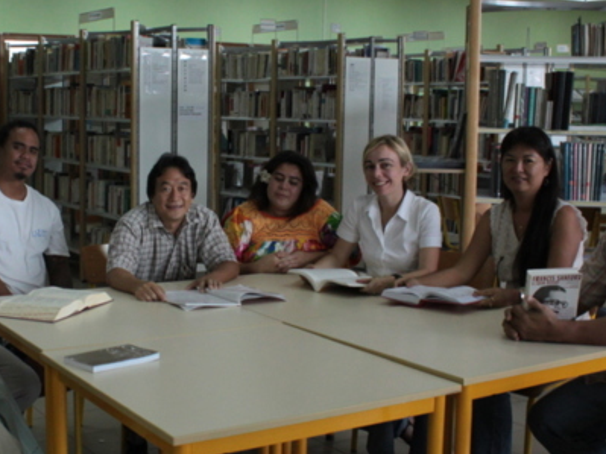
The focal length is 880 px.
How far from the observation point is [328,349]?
258cm

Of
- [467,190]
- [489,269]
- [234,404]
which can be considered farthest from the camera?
[467,190]

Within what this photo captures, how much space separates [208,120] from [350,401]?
18.1ft

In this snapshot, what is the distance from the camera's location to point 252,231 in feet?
13.3

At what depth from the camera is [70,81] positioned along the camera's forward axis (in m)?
8.41

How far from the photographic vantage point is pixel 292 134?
7995mm

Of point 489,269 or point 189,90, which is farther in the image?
point 189,90

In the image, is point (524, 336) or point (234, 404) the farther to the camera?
point (524, 336)

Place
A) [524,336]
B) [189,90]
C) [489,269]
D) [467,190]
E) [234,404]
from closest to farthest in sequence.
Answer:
1. [234,404]
2. [524,336]
3. [489,269]
4. [467,190]
5. [189,90]

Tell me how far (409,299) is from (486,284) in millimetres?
668

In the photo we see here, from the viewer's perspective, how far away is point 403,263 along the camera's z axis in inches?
152

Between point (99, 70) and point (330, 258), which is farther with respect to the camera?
point (99, 70)

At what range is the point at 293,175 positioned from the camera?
3.99 meters

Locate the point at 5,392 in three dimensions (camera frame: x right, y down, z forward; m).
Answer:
(-0.82, 0.46, 2.38)

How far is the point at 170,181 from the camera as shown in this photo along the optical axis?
3.55 meters

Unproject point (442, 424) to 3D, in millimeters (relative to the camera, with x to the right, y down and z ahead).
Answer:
(346, 495, 2280)

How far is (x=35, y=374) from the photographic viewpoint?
304cm

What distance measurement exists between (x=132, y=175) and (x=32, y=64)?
3.03 m

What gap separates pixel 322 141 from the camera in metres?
7.79

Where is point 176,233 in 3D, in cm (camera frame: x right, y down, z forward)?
(-53, 3, 370)

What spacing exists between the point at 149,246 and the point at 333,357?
1388 millimetres

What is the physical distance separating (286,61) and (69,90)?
6.82 feet

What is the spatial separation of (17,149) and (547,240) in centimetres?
220
